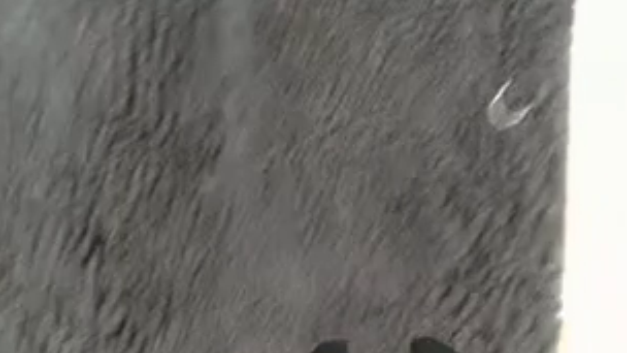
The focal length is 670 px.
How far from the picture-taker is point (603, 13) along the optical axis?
17.7 cm

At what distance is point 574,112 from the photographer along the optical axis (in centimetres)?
17.2

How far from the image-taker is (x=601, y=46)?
176 millimetres

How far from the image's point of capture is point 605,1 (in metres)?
0.177

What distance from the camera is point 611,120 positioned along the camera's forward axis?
0.175 metres

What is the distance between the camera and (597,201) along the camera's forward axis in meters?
0.172
